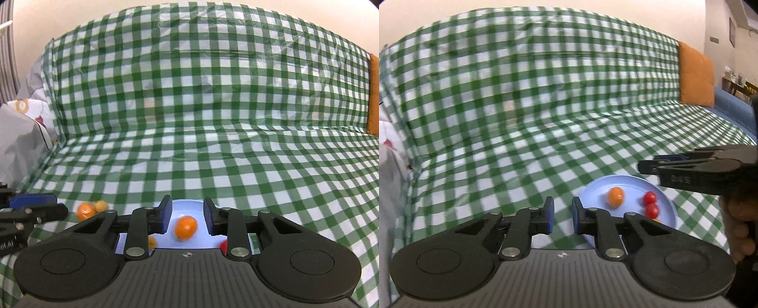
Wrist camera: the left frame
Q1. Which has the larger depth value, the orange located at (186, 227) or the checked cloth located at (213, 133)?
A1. Probably the checked cloth.

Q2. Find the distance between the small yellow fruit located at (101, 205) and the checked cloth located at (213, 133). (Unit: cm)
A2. approx 36.6 cm

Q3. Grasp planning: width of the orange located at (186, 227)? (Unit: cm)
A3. 3.6 cm, roughly.

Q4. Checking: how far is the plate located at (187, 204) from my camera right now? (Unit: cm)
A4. 30.5 cm, roughly.

